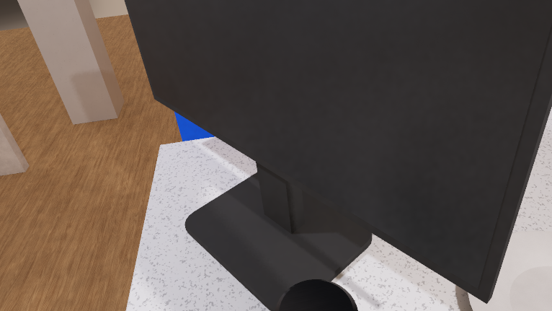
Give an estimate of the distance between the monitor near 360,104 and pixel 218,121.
248 millimeters
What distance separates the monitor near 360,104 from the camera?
323 millimeters
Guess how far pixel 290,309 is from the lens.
327 millimeters
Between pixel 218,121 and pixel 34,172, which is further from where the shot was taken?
pixel 34,172
